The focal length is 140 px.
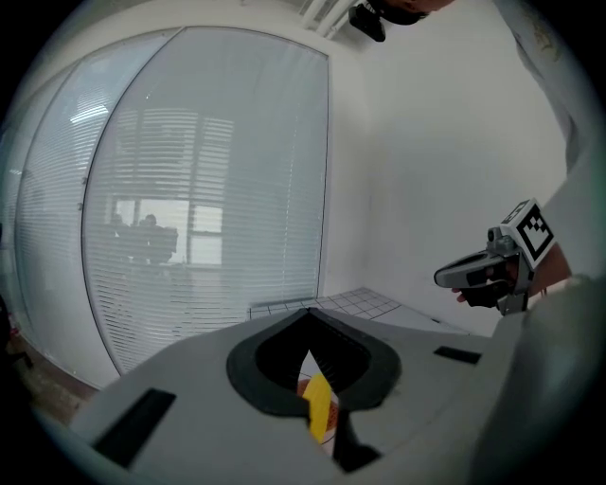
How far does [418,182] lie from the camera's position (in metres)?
0.489

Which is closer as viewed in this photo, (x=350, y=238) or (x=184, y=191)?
(x=184, y=191)

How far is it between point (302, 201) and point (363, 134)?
0.585 metres

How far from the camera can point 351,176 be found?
2.143 ft

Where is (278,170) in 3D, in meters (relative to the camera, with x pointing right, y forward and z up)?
(-0.101, 0.516, 0.272)

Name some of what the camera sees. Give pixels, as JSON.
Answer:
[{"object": "cob", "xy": [318, 406]}]

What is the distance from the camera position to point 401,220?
566 mm

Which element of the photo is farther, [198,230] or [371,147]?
[371,147]

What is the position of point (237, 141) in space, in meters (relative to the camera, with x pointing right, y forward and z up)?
(-0.252, 0.440, 0.367)

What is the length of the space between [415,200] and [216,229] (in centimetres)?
78.4

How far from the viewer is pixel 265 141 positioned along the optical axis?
1.583ft

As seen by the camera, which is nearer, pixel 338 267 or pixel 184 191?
pixel 184 191

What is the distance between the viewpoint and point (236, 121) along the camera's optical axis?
0.426m

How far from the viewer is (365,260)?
71.1 cm

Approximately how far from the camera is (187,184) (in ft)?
1.270

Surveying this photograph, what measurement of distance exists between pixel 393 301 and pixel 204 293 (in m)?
0.776

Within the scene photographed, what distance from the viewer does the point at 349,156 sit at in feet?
2.116

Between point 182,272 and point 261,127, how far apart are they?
0.621 m
